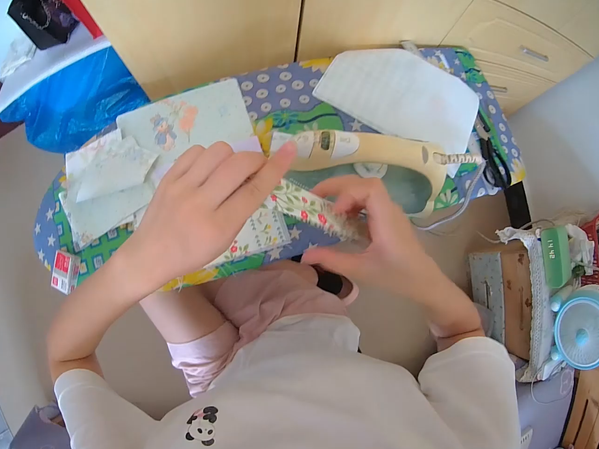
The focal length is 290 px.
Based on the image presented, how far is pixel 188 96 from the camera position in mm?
396

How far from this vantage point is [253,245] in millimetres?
382

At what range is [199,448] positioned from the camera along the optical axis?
0.189 meters

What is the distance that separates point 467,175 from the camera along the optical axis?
428 millimetres

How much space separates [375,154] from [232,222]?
18.8cm

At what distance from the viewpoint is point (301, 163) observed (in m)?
0.334

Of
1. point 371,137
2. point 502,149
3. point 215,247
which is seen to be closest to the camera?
point 215,247

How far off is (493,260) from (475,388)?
2.403 feet

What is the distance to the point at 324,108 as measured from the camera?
41.7cm

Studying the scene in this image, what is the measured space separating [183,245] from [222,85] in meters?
0.320

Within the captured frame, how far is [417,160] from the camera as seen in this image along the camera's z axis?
0.302 m

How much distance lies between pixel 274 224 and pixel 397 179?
17.5cm

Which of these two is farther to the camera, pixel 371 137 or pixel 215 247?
pixel 371 137

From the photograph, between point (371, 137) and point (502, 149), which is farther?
point (502, 149)

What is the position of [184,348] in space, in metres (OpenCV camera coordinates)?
(-0.209, 0.227, 0.463)

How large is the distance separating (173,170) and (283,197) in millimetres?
83

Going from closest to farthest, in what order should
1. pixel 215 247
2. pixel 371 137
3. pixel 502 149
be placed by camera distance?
pixel 215 247 → pixel 371 137 → pixel 502 149

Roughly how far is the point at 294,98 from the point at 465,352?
0.410 m

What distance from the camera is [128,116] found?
37.1 cm

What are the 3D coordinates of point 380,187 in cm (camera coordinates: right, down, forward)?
(6.1, -2.8, 21.0)

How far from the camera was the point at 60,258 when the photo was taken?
311 millimetres

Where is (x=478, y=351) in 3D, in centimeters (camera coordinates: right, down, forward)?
(19.7, 13.2, 24.4)
